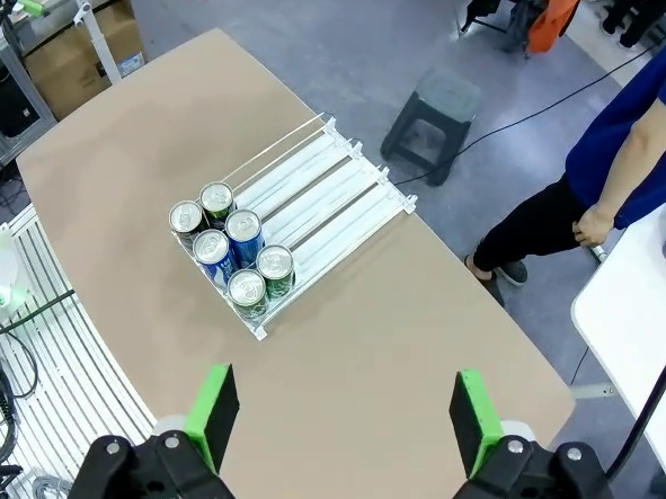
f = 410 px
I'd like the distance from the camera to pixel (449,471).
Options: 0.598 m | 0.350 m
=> 0.598 m
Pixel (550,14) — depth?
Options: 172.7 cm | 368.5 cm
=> 172.7 cm
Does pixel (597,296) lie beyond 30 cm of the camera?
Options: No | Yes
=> Yes
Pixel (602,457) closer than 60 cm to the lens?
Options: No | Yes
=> No
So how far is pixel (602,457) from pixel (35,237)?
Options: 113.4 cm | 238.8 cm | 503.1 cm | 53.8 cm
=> 238.8 cm
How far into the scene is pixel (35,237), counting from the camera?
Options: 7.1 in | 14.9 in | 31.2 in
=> 31.2 in
